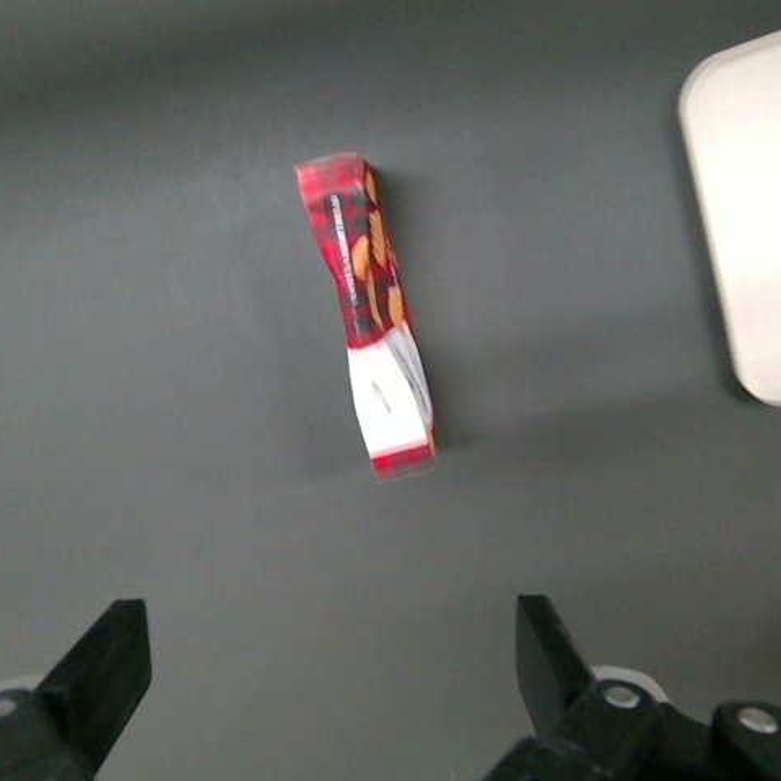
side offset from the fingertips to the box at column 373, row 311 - right by 13 millimeters
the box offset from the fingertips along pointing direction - 283 millimeters
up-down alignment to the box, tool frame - up by 66 millimeters
